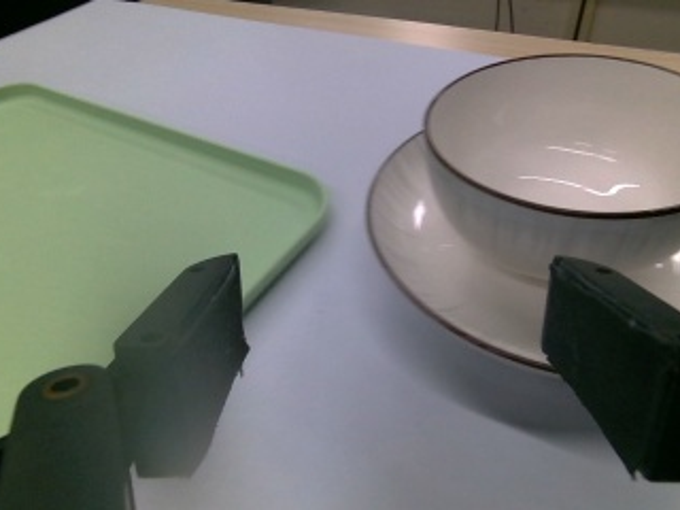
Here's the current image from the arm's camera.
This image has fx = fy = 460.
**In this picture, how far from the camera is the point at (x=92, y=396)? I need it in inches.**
2.4

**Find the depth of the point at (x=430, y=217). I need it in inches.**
9.4

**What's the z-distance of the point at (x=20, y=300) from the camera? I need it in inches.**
9.6

